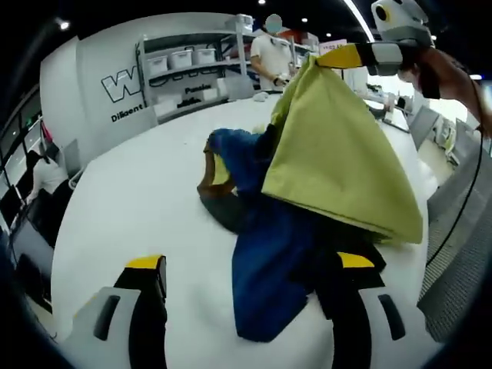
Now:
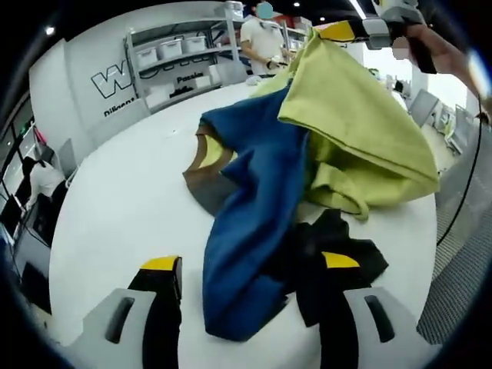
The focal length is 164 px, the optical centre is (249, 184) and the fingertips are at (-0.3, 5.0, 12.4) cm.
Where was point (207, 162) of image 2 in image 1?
[218, 180]
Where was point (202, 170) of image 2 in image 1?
[214, 187]
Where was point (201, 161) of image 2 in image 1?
[212, 178]
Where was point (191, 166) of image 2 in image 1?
[202, 182]
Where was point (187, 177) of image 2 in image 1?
[201, 192]
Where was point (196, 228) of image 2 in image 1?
[210, 241]
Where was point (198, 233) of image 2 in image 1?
[212, 245]
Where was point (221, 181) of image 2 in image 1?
[235, 199]
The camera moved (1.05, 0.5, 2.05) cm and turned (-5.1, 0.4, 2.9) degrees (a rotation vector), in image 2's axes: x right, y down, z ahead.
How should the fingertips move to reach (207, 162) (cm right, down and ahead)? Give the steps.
Same point in image 1: (218, 180)
Lens distortion: small
Without the rotation = (218, 180) rotated by (5.1, -0.4, -2.9) degrees = (216, 167)
Disparity in x = 216 − 207 = 9 px, too small to triangulate
Estimated depth ≈ 23.3 cm
Right of the camera ≈ -6.2 cm
Down from the camera ≈ -3.2 cm
Offset = (right, down, depth) − fingertips = (-6.2, -3.2, 23.3) − (-0.3, 5.0, 12.4) = (-5.9, -8.2, 10.9) cm
Between the fingers? no
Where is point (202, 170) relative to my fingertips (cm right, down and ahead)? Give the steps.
Same point in image 1: (214, 187)
Lens distortion: small
Without the rotation = (214, 187) rotated by (5.1, -0.4, -2.9) degrees = (213, 174)
Disparity in x = 213 − 202 = 11 px
Pixels from centre = 213 − 249 = -36 px
Depth = (focal length × move right − pixels from centre × move ahead) / disparity = (164 × 1.05 − (-36) × 2.05) / 11 = (172.2 − (-73.8)) / 11 = 246 / 11 = 22.4 cm
Right of the camera ≈ -6.7 cm
Down from the camera ≈ -2.0 cm
Offset = (right, down, depth) − fingertips = (-6.7, -2.0, 22.4) − (-0.3, 5.0, 12.4) = (-6.4, -7.0, 10.0) cm
Between the fingers? no
